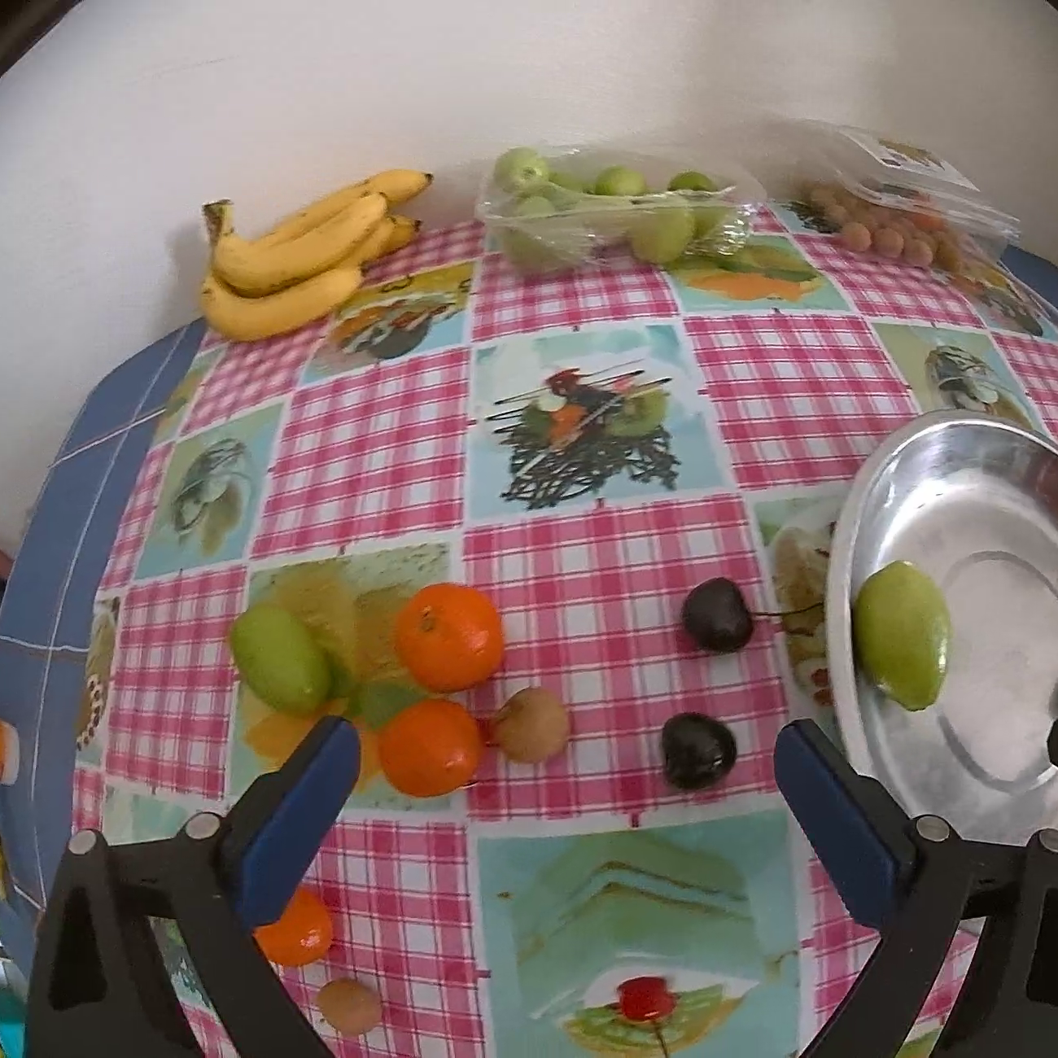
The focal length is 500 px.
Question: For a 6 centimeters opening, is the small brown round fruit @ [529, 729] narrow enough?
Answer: Yes.

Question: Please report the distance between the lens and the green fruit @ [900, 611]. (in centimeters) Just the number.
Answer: 14.3

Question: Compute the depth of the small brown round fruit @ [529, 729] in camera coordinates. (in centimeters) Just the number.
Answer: 15.7

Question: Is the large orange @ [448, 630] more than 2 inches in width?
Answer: No.

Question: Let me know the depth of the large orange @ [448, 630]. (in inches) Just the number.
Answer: 6.5

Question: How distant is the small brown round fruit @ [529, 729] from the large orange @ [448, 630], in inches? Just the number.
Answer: 1.7

